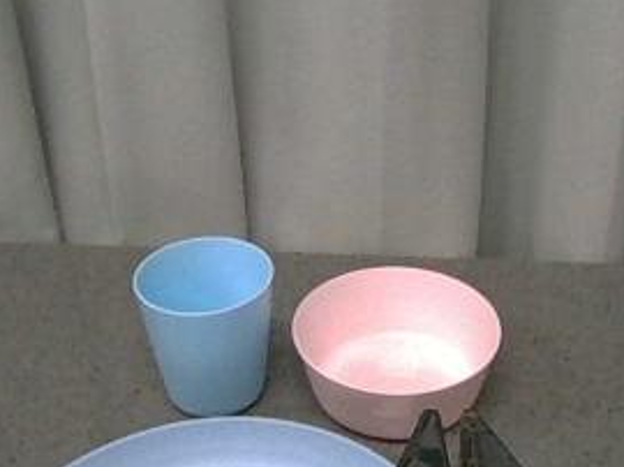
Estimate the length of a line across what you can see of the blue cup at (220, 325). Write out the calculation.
Physical size ≈ 6.6 cm
Edge pixels: (146, 325), (269, 325)
Size in the image = 269 - 146 = 123 px
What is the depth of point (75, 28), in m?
0.627
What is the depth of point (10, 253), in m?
0.688
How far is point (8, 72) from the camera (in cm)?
63.1
